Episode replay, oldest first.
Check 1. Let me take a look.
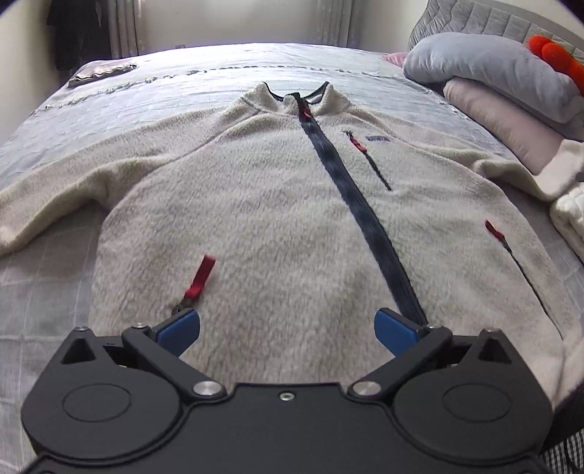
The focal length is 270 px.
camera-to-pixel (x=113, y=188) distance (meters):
0.255
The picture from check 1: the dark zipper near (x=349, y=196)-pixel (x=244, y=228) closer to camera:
pixel (x=244, y=228)
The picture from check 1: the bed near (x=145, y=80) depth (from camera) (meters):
0.636
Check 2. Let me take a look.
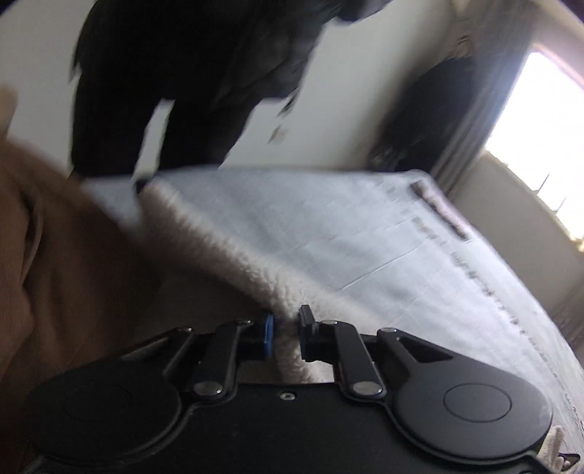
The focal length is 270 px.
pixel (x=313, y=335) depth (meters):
0.104
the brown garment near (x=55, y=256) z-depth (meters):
0.155
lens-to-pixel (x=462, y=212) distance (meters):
1.888
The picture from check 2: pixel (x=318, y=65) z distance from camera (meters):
1.045
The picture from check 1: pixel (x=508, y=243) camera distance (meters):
0.267
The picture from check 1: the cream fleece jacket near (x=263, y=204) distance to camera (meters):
0.273
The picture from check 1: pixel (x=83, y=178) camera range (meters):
0.235
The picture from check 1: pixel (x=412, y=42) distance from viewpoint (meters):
1.247
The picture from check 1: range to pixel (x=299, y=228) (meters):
0.253
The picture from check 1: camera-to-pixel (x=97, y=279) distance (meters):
0.197
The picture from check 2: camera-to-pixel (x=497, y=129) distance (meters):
1.576
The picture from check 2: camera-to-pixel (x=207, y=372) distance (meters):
0.066
